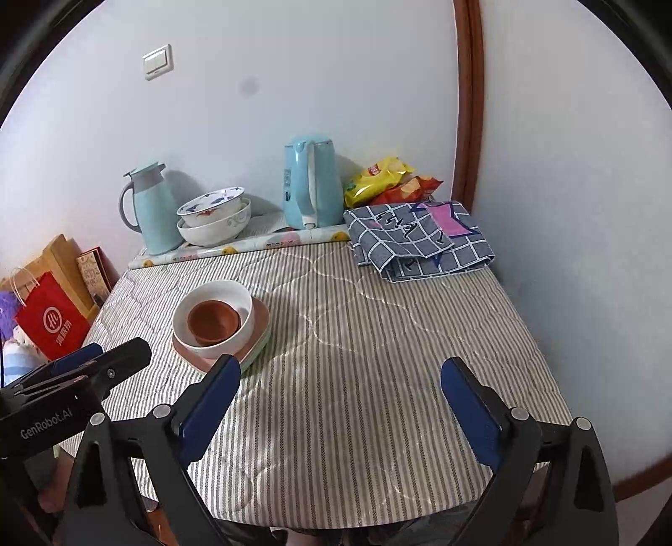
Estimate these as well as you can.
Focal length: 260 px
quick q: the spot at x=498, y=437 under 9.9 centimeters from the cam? Yes.
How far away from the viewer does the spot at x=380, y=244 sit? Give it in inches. 16.9 inches.
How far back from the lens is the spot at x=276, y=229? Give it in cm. 61.1 centimeters.
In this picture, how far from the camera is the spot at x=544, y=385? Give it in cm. 26.9 centimeters.
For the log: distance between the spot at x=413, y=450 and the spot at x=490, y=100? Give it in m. 0.739 meters.
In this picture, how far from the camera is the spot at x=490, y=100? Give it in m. 0.440 meters.
